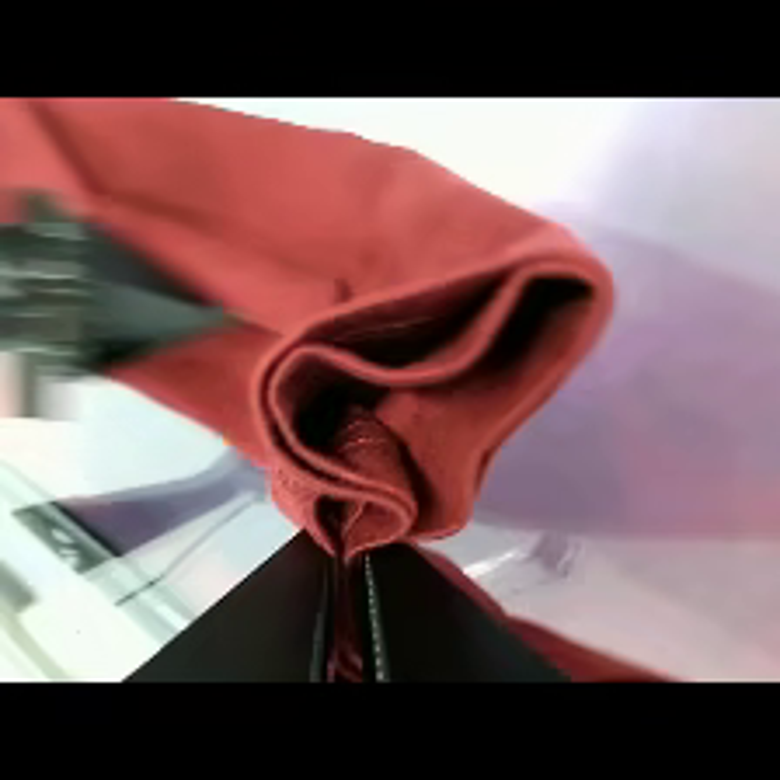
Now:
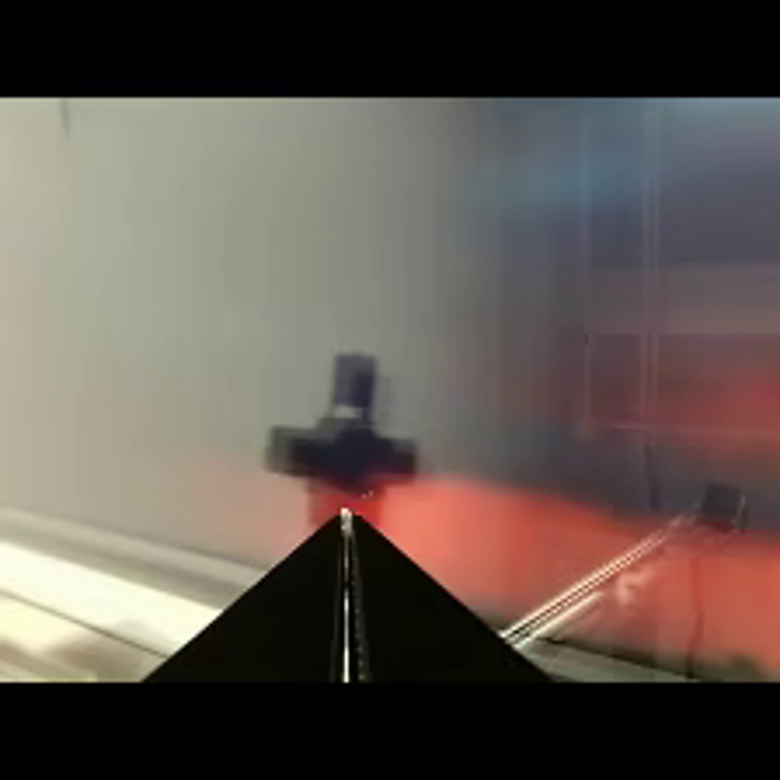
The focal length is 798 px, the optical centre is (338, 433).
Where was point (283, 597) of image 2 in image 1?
on the gripper
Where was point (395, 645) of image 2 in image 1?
on the gripper
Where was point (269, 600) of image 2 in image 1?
on the gripper
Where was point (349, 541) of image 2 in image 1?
on the gripper
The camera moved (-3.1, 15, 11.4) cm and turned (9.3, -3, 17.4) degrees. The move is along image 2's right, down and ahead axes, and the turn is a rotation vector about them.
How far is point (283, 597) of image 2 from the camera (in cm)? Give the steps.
Match in image 1: it moves with the camera, so can't triangulate
Depth ≈ 12.4 cm
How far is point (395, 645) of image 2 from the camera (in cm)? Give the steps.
Match in image 1: it moves with the camera, so can't triangulate
Depth ≈ 10.9 cm
